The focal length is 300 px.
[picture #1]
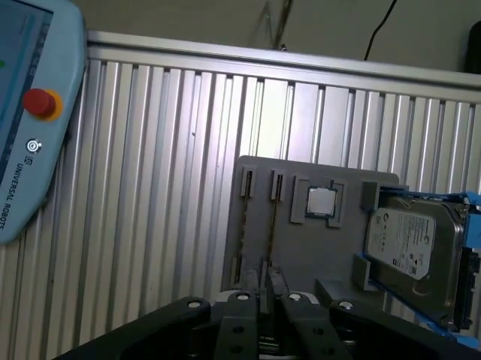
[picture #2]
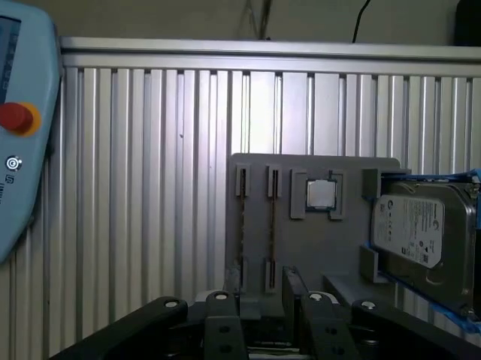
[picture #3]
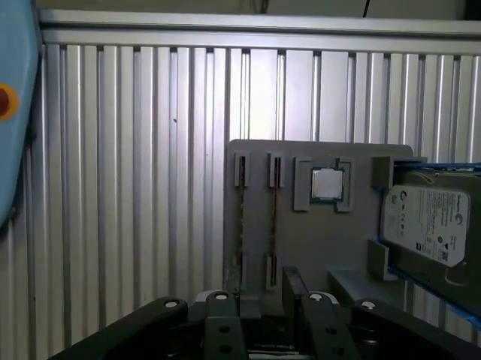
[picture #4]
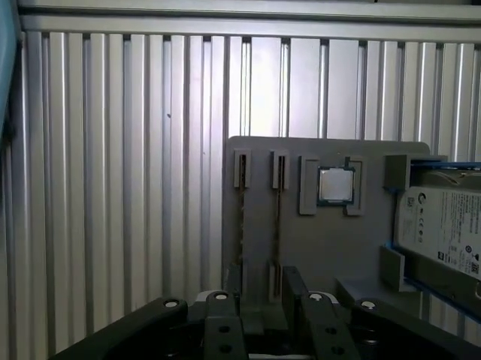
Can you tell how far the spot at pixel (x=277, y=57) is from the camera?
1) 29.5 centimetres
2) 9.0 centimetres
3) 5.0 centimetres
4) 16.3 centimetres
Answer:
1) 29.5 centimetres
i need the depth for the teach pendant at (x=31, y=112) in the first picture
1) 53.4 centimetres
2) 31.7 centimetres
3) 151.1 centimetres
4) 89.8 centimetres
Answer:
2) 31.7 centimetres
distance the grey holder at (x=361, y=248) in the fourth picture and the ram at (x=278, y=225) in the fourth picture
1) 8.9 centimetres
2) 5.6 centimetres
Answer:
1) 8.9 centimetres
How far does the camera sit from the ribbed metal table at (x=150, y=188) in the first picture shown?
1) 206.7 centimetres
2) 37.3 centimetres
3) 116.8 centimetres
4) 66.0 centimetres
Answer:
2) 37.3 centimetres
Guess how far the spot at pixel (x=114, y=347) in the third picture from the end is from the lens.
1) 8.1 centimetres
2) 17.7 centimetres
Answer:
1) 8.1 centimetres
